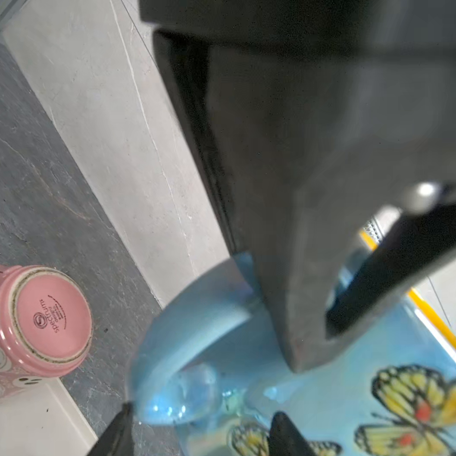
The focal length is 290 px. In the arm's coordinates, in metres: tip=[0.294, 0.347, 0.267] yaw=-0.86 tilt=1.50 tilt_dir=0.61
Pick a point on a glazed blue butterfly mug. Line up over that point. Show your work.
Glazed blue butterfly mug: at (403, 399)
Going straight down, the gripper lands at: (199, 424)
Offset right in the image ≈ 0.019 m
Offset up in the image ≈ -0.003 m
Image right, in the arm's axes = (cos(yaw), sin(yaw)) = (cos(-0.86), sin(-0.86)) = (0.652, -0.758)
Image up, in the arm's axes = (-sin(yaw), cos(yaw)) = (0.758, 0.652)
Move = offset right × image right + offset up × image up = 0.019 × (0.652, -0.758) + (-0.003) × (0.758, 0.652) = (0.010, -0.016) m
Target = tip + move = (0.294, 0.347) + (0.010, -0.016) = (0.304, 0.331) m
Distance to move = √(0.010² + (-0.016)²) = 0.019 m
Lined up before the move (within 0.02 m)? 0.019 < 0.02, so yes
